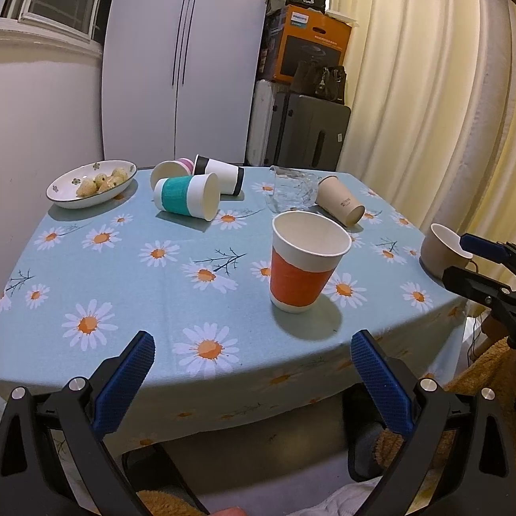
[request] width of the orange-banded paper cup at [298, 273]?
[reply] 6.3 centimeters
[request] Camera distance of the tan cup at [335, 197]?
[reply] 41.3 centimeters
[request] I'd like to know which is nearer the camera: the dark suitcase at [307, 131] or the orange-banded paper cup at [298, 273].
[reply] the orange-banded paper cup
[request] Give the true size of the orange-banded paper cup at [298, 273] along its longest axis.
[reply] 10.0 centimeters
